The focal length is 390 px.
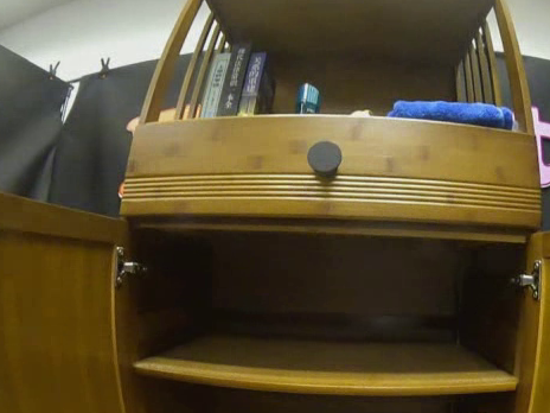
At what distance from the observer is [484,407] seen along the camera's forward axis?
1.693ft

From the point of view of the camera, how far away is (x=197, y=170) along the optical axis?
1.636 ft

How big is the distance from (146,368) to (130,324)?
0.243ft

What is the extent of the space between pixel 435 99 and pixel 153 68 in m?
0.966

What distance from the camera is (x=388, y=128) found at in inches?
19.18

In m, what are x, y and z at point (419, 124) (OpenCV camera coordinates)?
(0.190, -0.134, 0.486)

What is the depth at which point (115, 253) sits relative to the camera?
480 millimetres

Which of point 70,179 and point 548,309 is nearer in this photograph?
point 548,309

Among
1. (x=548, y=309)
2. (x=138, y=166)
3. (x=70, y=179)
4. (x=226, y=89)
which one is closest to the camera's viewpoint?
(x=548, y=309)

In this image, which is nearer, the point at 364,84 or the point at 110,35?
the point at 364,84

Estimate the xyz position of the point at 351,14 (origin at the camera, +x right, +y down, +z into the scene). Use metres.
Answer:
(0.147, -0.530, 0.803)

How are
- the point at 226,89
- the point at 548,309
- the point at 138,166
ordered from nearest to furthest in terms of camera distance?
the point at 548,309, the point at 138,166, the point at 226,89

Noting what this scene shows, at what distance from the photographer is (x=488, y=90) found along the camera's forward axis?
68.0 cm

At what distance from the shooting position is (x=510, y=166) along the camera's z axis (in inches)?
17.73

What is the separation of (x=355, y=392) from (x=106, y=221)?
1.349ft

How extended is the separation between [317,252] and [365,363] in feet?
1.175

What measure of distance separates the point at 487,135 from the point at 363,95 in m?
0.540

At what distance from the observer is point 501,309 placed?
0.509 metres

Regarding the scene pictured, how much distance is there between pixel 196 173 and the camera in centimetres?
49.8

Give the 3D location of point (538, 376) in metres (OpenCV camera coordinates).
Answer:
(0.335, 0.244, 0.357)

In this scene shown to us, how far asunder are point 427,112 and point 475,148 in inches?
4.18

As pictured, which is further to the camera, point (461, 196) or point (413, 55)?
point (413, 55)

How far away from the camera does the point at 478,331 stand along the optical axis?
0.607m
